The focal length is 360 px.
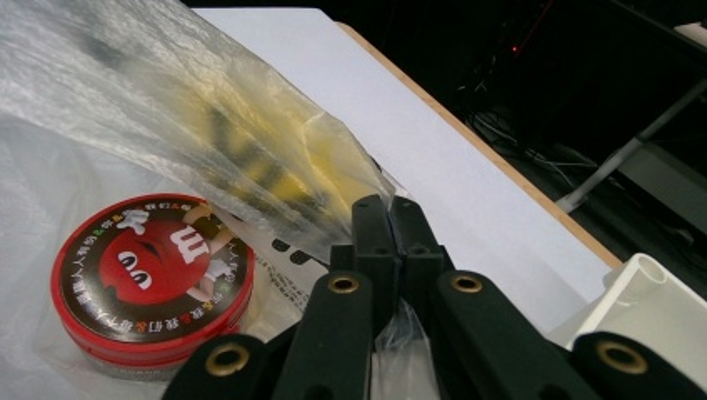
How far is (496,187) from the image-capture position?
1.156 ft

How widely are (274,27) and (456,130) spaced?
24.2cm

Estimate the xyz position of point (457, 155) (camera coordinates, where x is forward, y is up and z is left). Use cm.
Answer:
(36.7, 4.4, -10.6)

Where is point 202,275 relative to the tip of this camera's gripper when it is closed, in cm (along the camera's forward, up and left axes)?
(1.5, -2.0, 6.2)

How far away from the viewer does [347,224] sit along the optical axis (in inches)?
4.93

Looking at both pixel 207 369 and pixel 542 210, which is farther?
pixel 542 210

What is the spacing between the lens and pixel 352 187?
137mm

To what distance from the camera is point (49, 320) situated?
16.9cm

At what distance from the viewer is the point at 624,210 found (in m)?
1.676

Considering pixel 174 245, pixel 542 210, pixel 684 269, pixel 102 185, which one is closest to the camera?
pixel 174 245

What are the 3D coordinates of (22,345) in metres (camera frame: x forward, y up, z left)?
(0.161, -0.065, 0.147)

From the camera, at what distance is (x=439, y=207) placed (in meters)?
0.308

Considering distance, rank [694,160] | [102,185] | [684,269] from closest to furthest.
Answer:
[102,185] < [694,160] < [684,269]

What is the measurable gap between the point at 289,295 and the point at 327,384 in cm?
16.4

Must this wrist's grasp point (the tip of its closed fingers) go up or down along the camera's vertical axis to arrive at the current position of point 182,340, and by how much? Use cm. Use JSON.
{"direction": "down", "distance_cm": 3.8}

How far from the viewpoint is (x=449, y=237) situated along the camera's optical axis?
0.947 ft

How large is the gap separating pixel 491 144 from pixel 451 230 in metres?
1.589

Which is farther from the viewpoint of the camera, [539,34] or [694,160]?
[539,34]

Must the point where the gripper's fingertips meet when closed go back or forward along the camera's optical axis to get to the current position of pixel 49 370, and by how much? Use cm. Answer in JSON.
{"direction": "forward", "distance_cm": 4.6}

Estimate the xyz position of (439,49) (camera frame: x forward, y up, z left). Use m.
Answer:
(1.629, 0.679, -0.390)

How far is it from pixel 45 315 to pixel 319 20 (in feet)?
1.414

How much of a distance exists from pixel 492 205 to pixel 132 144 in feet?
0.971

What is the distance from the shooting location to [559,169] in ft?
5.701

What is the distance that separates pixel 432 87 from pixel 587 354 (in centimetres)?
181.2

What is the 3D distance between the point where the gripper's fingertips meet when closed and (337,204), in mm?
25

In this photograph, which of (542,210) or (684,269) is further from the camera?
(684,269)

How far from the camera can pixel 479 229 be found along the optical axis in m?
0.305
